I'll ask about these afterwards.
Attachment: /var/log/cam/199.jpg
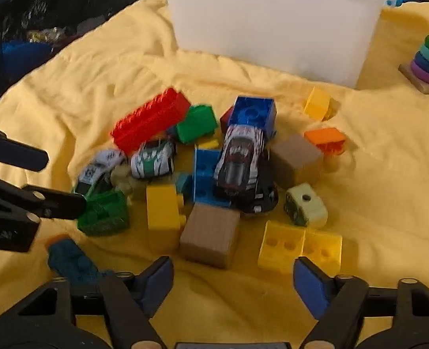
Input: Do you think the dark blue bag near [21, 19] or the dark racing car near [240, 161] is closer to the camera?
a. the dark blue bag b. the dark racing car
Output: b. the dark racing car
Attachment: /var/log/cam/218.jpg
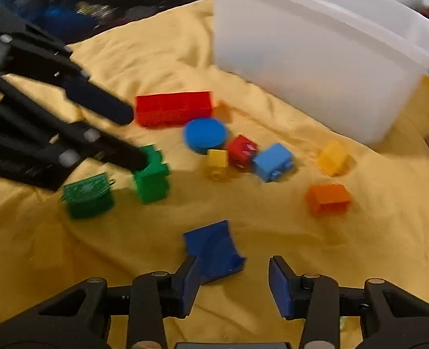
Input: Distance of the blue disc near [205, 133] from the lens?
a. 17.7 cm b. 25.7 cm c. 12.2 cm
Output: b. 25.7 cm
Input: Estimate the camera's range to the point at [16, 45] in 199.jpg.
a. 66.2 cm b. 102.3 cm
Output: a. 66.2 cm
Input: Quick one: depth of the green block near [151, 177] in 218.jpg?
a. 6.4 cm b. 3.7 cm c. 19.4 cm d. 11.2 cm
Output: c. 19.4 cm
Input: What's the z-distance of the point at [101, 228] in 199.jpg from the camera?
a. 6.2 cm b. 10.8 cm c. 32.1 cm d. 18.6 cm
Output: d. 18.6 cm
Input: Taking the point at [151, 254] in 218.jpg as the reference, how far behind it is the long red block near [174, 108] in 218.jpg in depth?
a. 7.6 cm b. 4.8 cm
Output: a. 7.6 cm
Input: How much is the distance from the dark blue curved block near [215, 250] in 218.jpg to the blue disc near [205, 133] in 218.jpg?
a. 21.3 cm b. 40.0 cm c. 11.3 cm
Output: c. 11.3 cm
